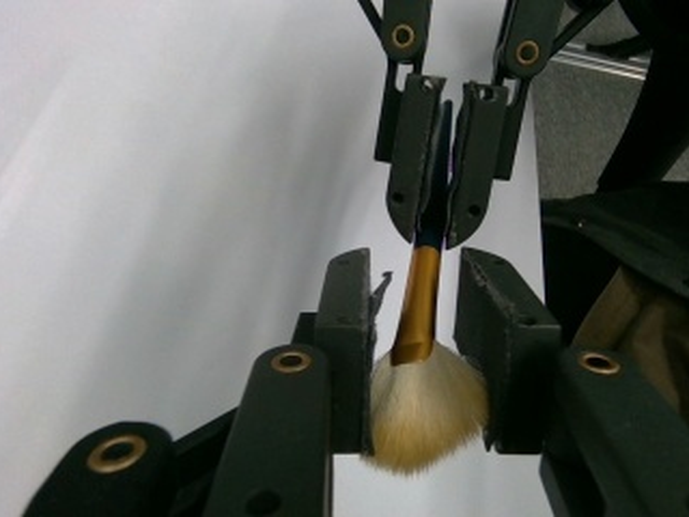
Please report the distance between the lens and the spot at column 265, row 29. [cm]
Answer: ~29.9 centimetres
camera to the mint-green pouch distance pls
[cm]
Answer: no mint-green pouch in view
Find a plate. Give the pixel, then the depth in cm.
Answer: can't see any plate
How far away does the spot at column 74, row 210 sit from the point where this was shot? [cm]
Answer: ~23.3 centimetres
